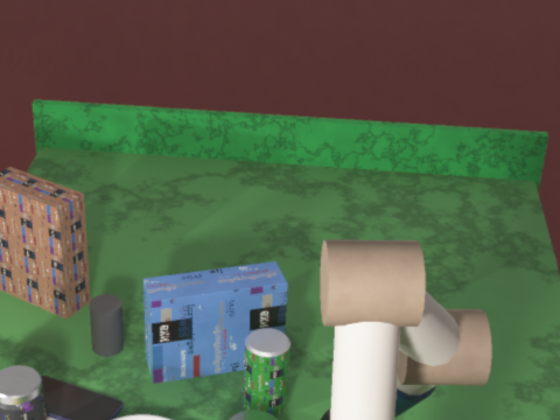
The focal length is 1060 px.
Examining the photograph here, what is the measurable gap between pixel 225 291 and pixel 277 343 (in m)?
0.116

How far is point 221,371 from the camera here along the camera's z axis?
5.458 ft

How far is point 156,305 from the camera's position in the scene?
156.3 centimetres

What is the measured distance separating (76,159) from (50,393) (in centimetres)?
77.1

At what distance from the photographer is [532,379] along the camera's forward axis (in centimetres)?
168.8

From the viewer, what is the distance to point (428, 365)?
109.4cm

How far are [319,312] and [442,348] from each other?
2.473 feet

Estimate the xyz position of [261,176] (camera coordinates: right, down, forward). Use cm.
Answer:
(-3.8, -6.9, 221.8)

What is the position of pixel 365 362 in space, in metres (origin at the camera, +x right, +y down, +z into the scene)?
(0.078, 0.139, 0.980)

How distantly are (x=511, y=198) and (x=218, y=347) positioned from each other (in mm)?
813

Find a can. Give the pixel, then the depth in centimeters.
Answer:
(266, 371), 153.4 centimeters

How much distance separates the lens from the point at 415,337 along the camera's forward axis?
1.031 m

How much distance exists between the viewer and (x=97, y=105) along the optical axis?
224.4cm

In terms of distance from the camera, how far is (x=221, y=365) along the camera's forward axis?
165.8cm

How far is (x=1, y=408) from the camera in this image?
1.387 metres
